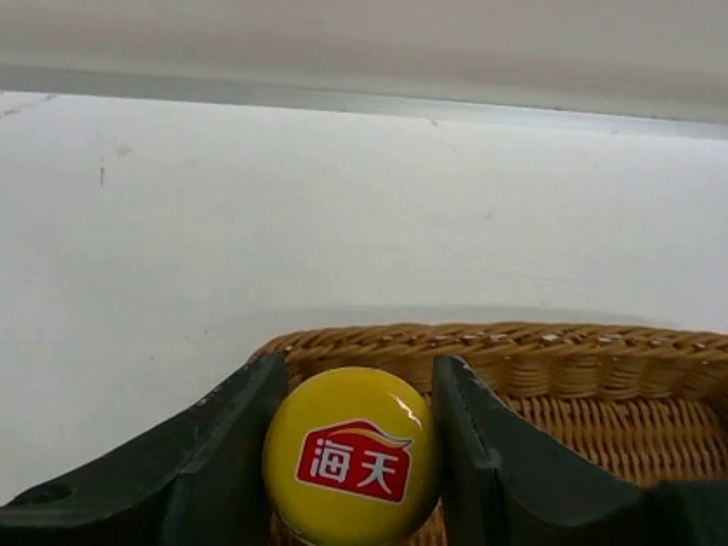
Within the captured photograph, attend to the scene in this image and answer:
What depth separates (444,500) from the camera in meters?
0.12

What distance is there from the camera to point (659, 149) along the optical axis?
48.5 centimetres

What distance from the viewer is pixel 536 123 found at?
0.49 metres

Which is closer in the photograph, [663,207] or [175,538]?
[175,538]

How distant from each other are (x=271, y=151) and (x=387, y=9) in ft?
0.39

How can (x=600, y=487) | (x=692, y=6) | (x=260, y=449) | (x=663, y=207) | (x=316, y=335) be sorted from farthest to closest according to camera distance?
(x=663, y=207) > (x=692, y=6) > (x=316, y=335) > (x=260, y=449) > (x=600, y=487)

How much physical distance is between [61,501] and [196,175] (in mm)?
397

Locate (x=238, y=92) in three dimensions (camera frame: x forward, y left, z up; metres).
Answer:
(0.482, 0.088, 0.127)

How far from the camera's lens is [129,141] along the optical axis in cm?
45.8

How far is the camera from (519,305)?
0.42 meters

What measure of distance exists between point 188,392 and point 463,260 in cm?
18.6

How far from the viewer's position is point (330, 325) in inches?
15.94

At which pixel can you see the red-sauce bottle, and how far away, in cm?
(352, 461), 11.5 cm

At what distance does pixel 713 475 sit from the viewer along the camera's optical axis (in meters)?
0.37

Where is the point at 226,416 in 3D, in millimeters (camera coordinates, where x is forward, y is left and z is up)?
(104, 21, -22)

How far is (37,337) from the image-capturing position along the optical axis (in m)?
0.39

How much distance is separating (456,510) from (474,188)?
36.8 cm

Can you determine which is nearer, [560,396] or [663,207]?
[560,396]
